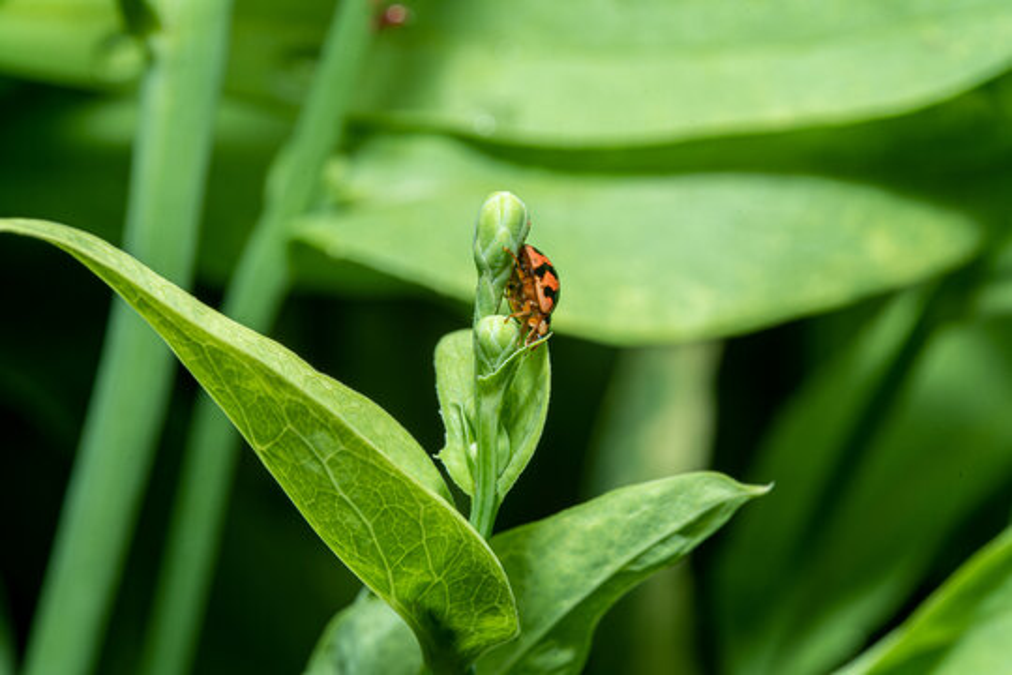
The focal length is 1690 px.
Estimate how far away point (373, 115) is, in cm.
14.8
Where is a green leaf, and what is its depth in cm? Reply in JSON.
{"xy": [645, 240], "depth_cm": 13.9}
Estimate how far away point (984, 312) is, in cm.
15.2
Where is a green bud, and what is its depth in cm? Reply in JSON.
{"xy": [497, 248], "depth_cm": 8.2}
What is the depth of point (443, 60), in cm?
14.9
